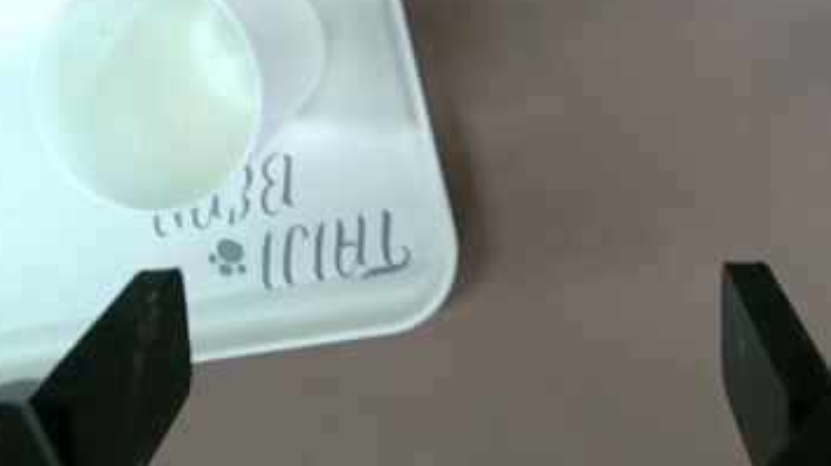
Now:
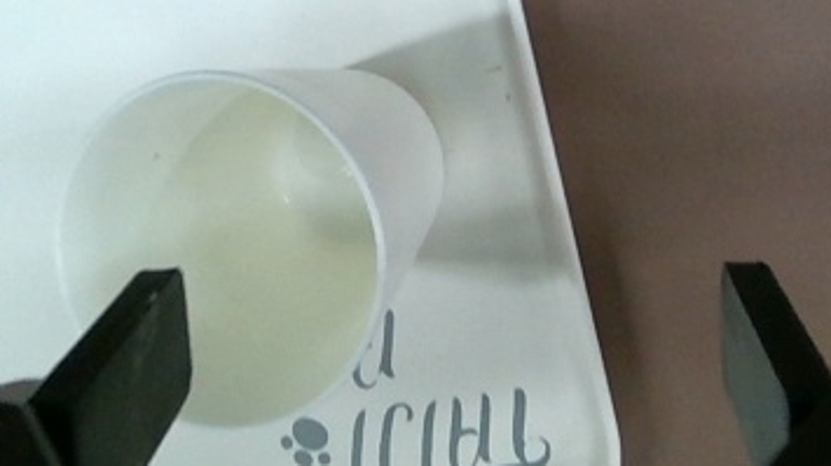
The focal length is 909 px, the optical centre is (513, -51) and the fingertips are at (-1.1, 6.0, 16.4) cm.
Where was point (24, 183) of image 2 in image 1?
[0, 67]
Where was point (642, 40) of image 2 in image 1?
out of view
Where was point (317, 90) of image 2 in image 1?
out of view
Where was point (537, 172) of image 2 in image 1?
[395, 49]
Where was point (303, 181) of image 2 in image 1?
[214, 52]
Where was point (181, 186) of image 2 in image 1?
[122, 54]
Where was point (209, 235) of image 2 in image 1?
[143, 90]
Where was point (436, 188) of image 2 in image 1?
[319, 60]
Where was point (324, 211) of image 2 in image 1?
[229, 76]
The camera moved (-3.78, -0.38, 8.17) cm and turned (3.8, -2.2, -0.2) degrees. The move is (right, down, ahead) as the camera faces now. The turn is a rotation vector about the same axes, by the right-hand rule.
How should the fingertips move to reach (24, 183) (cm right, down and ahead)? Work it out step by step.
Match in image 1: (0, 67)
Lens distortion: small
With the camera's turn undone = (0, 67) rotated by (-3.8, 2.2, 0.2) degrees = (39, 124)
Parallax in y = 124 - 183 = -59 px
Pixels from centre = 124 - (-51) = 175 px
Depth = (focal length × move down - pixels from centre × move ahead) / parallax = (909 × (-0.38) - 175 × 8.17) / (-59) = (-345.42 - 1429.75) / (-59) = -1775.17 / (-59) = 30.1 cm
Right of the camera ≈ -16.3 cm
Down from the camera ≈ 7.9 cm
Offset = (right, down, depth) - fingertips = (-16.3, 7.9, 30.1) - (-1.1, 6.0, 16.4) = (-15.2, 1.9, 13.7) cm
Is that point where the fingertips would close? no
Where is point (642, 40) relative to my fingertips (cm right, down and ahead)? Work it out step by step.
Match in image 1: out of view, so can't triangulate
Depth ≈ 25.7 cm
Right of the camera = (x - centre x) × depth / focal length = (642 - 513) × 25.7 / 909 = 3.6 cm
Down from the camera = (y - centre y) × depth / focal length = (40 - (-51)) × 25.7 / 909 = 2.6 cm
Offset = (right, down, depth) - fingertips = (3.6, 2.6, 25.7) - (-1.1, 6.0, 16.4) = (4.7, -3.4, 9.3) cm
Is that point where the fingertips would close? no
